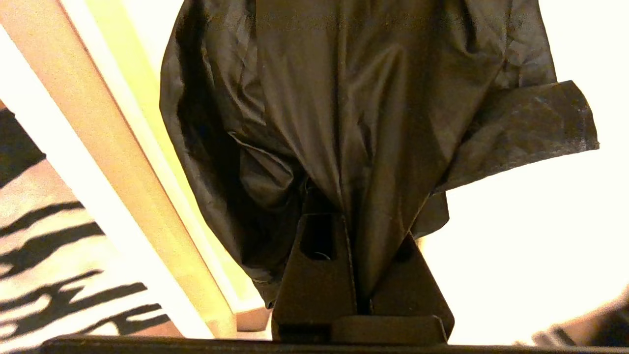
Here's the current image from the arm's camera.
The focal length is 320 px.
By what amount is the spot at (24,174) deeper than the spot at (178,229)?
15.9 cm
what's the real distance the spot at (59,80) to the spot at (203,283)
23.7 cm
I need to know which of the spot at (203,283) and the spot at (106,316) is farther from the camera.
the spot at (106,316)
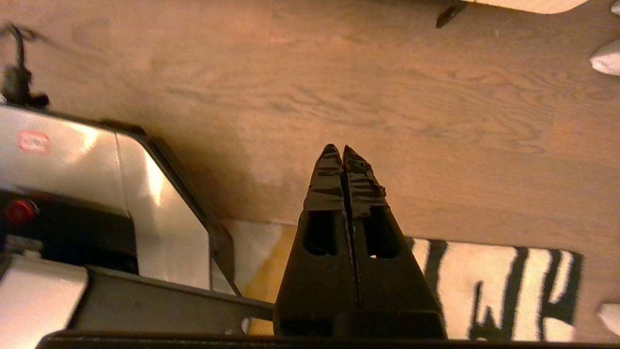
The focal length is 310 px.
By what amount is the spot at (204,68) deeper than the spot at (209,275)?
17.6 cm
what's the real distance the spot at (457,69) to the spot at (398,165)
22.9 cm
I need to know which of the spot at (398,165) and the spot at (21,232) is farther from the camera.
the spot at (398,165)
